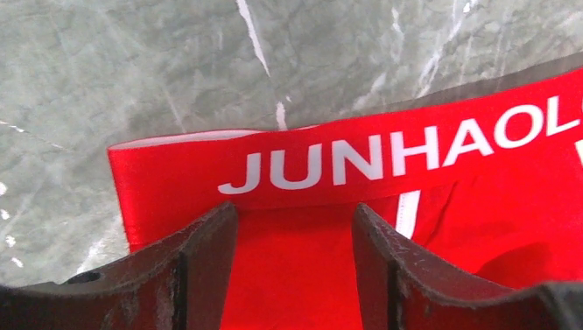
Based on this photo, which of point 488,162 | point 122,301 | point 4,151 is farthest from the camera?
point 488,162

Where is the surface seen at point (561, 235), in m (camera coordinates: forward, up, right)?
(0.187, -0.036, 0.139)

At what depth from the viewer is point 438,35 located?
14.8cm

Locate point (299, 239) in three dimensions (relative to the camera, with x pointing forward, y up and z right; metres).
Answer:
(0.159, -0.031, 0.004)

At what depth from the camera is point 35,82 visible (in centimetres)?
12.6

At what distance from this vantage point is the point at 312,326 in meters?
0.176

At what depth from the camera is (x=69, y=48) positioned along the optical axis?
12.4 centimetres

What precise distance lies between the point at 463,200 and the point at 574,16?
0.093 meters

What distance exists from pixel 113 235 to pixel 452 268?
123 millimetres

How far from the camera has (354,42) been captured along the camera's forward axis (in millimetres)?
142

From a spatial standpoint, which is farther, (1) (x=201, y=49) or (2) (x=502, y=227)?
(2) (x=502, y=227)

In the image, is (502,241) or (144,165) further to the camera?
(502,241)

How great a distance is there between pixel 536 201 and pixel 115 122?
0.187 m

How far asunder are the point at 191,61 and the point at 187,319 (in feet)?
0.276

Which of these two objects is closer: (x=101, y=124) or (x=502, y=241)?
(x=101, y=124)

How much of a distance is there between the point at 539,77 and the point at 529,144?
3.1 cm

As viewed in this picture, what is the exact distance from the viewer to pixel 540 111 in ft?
0.519

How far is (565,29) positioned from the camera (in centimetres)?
15.8

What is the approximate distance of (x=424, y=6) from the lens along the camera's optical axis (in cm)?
14.3

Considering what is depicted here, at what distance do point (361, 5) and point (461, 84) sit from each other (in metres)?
0.056

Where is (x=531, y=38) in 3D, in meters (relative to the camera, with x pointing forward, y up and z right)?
(0.157, 0.054, 0.103)

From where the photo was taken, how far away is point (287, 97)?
0.144m

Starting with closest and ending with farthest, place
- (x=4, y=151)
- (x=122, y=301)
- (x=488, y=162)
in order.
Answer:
(x=122, y=301) → (x=4, y=151) → (x=488, y=162)
